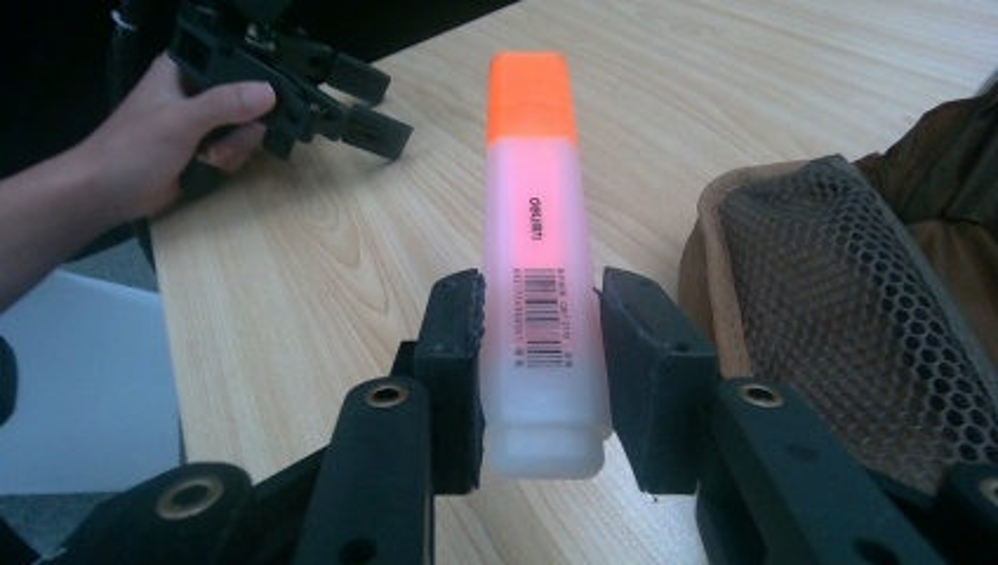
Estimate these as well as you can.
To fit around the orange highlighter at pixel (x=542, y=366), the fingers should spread 20 millimeters.
